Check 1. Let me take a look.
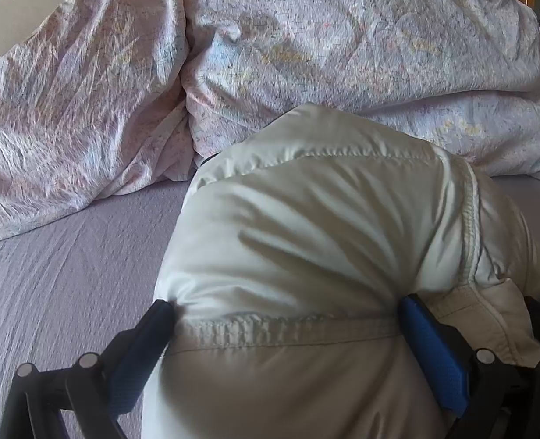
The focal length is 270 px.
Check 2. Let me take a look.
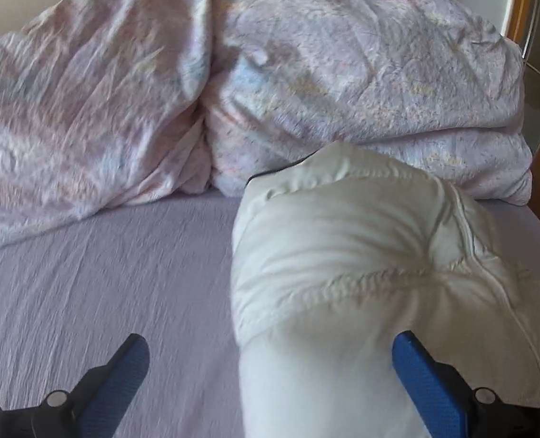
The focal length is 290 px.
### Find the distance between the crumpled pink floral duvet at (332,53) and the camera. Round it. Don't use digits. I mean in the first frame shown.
Twenty-two centimetres.

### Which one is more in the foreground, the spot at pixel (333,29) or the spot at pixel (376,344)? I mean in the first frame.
The spot at pixel (376,344).

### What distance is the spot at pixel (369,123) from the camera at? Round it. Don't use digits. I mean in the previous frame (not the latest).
Twelve centimetres.

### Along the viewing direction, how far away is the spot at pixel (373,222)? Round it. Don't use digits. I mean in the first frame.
Ten centimetres.

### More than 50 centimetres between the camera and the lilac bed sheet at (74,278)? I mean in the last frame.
Nope.

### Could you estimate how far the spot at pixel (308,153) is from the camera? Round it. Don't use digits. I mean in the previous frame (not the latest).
Eleven centimetres.

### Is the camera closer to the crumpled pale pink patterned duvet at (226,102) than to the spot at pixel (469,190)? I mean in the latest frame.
Yep.

